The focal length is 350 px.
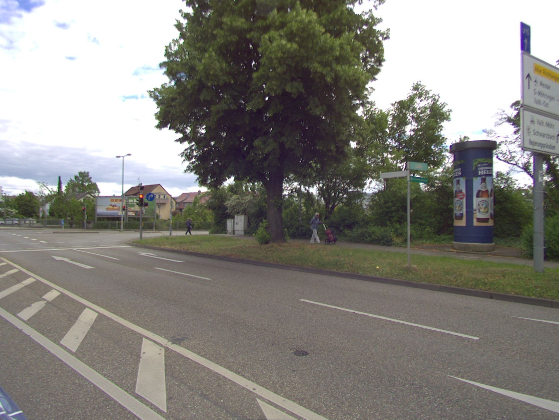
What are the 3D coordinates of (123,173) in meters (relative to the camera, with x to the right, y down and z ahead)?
(-17.33, -3.88, 37.80)

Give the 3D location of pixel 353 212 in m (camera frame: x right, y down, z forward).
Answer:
(4.16, 0.14, 20.05)

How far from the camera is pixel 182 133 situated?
57.4 feet

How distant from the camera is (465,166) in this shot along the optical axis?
13927mm

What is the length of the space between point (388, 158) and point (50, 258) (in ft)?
51.0

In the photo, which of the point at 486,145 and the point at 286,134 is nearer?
the point at 286,134

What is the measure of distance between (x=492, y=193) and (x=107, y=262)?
13976 millimetres

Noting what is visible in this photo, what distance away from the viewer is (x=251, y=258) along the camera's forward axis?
12.5 m

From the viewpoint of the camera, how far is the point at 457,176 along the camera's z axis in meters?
14.3

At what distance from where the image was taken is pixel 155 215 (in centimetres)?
4719

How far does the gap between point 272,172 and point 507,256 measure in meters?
9.06

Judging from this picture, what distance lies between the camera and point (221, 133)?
14.7m

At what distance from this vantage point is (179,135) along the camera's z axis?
52.3ft

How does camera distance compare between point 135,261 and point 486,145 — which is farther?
point 486,145

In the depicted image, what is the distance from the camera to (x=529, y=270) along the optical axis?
8048mm

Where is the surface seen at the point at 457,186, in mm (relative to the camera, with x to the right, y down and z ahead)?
(7072, -908, 14263)

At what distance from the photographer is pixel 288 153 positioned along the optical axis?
14.2 m

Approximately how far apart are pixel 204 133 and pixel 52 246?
8.87 metres

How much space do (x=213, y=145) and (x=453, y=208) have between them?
39.4 feet

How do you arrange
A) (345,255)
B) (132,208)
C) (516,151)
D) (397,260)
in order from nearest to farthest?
1. (397,260)
2. (345,255)
3. (516,151)
4. (132,208)

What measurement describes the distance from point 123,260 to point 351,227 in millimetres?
11888

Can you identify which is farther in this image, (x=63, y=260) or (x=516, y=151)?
(x=516, y=151)

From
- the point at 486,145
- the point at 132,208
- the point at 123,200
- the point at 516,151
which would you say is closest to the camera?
the point at 486,145
